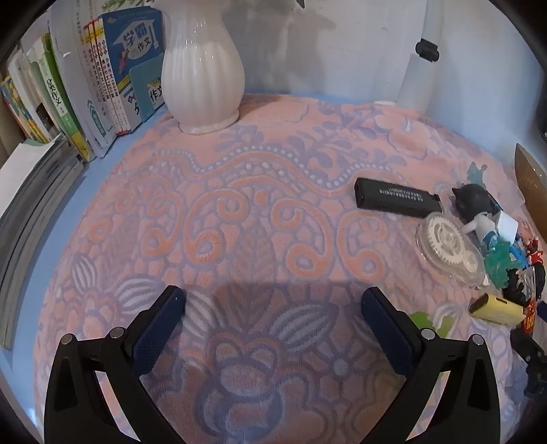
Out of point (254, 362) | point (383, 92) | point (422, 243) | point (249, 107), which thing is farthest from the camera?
point (383, 92)

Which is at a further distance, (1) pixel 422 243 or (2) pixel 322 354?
(1) pixel 422 243

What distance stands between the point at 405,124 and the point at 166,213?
10.80 inches

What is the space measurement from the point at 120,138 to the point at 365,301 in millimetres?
366

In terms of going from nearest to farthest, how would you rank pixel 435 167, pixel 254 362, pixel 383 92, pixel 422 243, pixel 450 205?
pixel 254 362, pixel 422 243, pixel 450 205, pixel 435 167, pixel 383 92

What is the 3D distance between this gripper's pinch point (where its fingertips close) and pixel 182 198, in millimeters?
88

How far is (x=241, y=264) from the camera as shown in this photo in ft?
0.384

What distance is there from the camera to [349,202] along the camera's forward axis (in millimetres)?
145

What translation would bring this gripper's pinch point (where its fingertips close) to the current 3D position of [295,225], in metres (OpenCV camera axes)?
(0.015, -0.036, 0.002)

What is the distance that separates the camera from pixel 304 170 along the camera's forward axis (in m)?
0.163

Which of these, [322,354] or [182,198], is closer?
[322,354]

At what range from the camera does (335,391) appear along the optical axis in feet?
0.253

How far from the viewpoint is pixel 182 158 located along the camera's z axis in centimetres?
17.6

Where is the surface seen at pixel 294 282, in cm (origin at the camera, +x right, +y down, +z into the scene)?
(1.3, 3.0, 11.2)

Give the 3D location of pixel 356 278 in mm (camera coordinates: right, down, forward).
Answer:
(49, 29, 112)

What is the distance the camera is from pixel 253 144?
18.2 centimetres

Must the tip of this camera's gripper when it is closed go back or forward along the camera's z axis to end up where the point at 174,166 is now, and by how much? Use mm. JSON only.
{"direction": "forward", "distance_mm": 39}

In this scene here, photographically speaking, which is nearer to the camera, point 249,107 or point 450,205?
point 450,205

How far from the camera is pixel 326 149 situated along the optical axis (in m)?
0.181

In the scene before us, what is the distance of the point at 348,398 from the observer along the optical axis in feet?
0.243

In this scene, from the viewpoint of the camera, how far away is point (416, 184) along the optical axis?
0.526 feet

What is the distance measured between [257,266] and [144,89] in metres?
0.334

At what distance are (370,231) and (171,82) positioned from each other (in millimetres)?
218

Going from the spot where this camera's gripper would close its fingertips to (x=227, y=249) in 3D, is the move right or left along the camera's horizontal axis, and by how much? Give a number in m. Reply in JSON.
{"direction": "left", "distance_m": 0.026}

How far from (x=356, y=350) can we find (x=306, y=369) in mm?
28

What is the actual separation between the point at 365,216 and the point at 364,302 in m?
0.065

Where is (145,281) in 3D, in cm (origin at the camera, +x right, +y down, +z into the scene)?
(-7.6, 3.3, 10.8)
